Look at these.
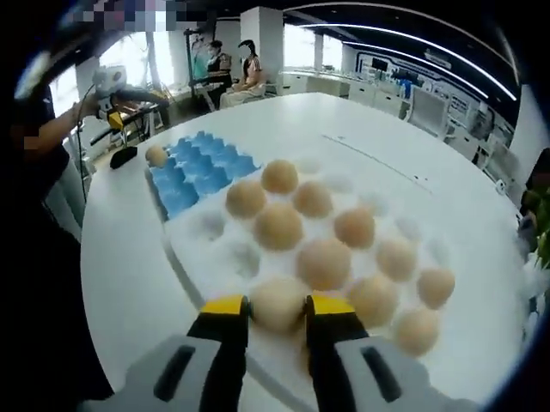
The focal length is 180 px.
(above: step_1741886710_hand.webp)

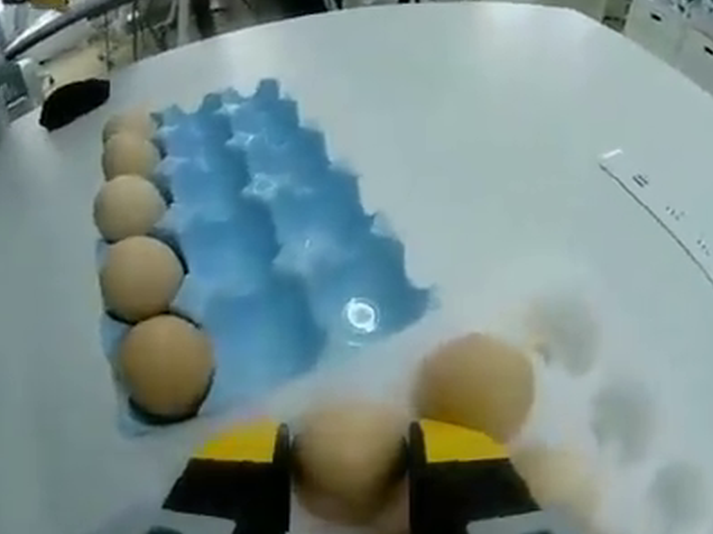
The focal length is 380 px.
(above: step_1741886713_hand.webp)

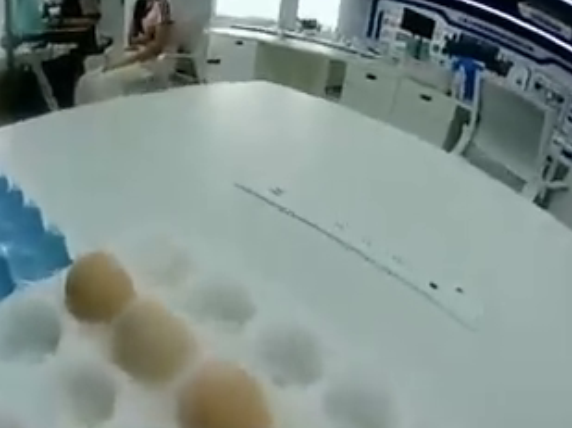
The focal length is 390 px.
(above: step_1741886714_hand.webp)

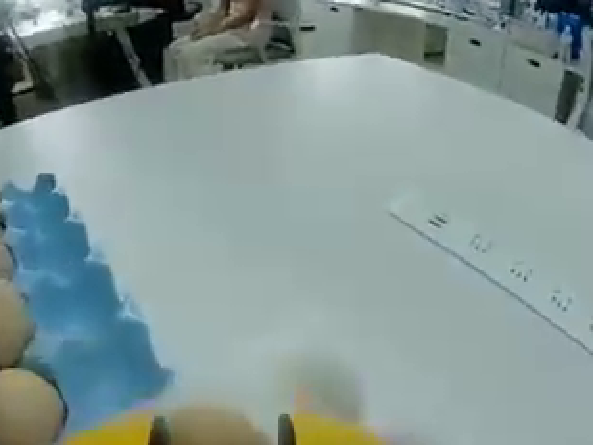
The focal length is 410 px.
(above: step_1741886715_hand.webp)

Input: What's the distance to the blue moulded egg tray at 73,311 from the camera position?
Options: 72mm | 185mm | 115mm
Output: 185mm
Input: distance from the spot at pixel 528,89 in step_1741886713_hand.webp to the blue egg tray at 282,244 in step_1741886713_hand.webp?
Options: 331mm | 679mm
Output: 331mm
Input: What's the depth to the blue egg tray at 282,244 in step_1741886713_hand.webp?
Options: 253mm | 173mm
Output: 173mm
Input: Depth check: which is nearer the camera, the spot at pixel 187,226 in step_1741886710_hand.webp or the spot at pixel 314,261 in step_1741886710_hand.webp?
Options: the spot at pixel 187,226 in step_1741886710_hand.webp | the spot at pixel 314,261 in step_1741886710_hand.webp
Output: the spot at pixel 314,261 in step_1741886710_hand.webp
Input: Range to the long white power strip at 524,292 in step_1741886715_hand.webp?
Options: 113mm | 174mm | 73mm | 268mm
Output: 268mm
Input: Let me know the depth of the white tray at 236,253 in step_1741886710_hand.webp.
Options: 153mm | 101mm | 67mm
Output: 153mm
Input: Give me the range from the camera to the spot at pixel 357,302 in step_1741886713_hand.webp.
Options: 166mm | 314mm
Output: 166mm
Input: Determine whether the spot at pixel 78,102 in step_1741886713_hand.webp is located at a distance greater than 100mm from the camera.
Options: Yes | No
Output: Yes
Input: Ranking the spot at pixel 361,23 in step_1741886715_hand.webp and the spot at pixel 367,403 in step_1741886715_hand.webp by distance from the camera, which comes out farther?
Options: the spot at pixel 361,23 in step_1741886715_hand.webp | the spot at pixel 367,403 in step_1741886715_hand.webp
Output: the spot at pixel 361,23 in step_1741886715_hand.webp
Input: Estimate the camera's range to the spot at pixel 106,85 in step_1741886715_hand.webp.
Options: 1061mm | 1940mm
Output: 1940mm
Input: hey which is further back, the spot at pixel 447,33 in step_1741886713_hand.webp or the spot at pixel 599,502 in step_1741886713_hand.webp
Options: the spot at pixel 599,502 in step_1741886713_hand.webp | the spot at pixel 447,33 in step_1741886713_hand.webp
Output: the spot at pixel 447,33 in step_1741886713_hand.webp
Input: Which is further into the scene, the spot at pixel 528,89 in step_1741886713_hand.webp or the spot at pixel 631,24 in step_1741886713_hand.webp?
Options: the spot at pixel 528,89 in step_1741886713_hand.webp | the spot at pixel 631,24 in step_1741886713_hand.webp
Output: the spot at pixel 631,24 in step_1741886713_hand.webp
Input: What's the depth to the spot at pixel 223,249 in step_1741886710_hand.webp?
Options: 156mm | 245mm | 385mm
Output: 156mm
